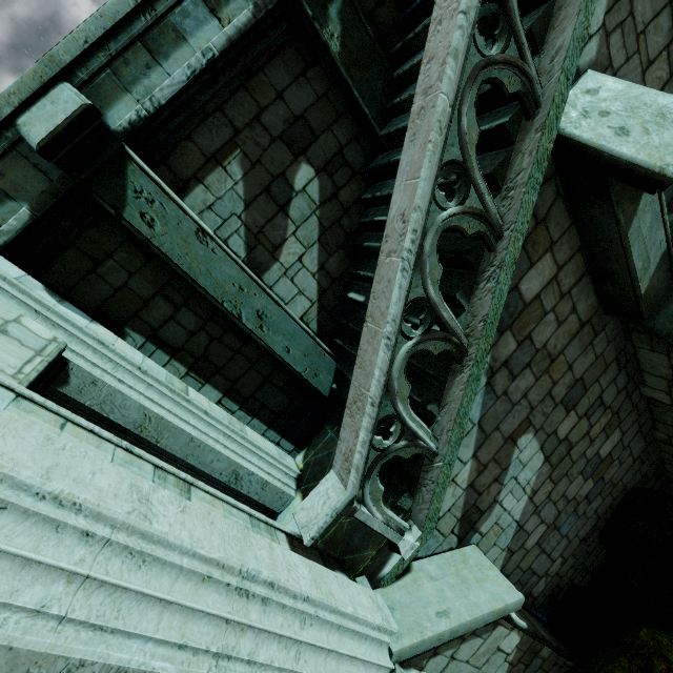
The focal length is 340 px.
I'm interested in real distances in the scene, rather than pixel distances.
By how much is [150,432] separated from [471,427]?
3699mm

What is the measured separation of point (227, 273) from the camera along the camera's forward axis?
14.6ft

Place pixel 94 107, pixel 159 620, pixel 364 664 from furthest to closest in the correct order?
pixel 94 107, pixel 364 664, pixel 159 620

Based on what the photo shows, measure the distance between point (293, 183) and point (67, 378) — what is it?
141 inches

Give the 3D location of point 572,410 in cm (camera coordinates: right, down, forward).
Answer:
(322, 101, 459)

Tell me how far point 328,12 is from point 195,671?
6.23m

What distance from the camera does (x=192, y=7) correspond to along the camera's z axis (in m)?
3.58

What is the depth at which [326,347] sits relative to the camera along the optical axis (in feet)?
17.6

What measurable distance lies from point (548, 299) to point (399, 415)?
219 cm

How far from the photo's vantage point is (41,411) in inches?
87.4

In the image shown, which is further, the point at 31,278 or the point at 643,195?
the point at 31,278

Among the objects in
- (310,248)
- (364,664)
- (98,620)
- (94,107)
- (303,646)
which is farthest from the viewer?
(310,248)

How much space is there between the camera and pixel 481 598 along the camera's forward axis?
3.71 meters

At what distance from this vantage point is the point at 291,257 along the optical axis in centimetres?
499

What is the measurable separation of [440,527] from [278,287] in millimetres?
3840

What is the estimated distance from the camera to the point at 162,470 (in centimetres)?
271

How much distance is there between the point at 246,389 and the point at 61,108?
3813 mm

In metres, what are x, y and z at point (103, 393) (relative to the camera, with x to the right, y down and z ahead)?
(-2.50, 0.61, 3.61)

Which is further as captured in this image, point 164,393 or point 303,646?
point 164,393

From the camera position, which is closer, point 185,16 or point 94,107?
point 94,107

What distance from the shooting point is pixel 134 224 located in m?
3.88

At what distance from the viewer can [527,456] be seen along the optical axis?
14.6 feet

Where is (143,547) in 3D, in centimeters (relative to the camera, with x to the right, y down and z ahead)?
(-107, 117, 187)
